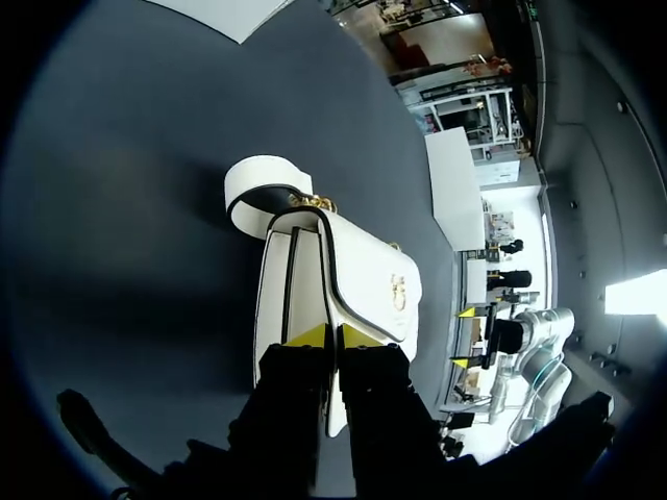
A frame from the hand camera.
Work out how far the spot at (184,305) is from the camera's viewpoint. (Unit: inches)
4.3 in.

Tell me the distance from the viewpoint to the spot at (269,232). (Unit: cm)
14.2 cm.

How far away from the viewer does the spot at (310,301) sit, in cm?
12.3 cm.

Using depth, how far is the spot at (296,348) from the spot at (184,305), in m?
0.080 m.

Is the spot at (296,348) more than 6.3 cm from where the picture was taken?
Yep.

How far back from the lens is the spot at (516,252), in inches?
140.9 in.

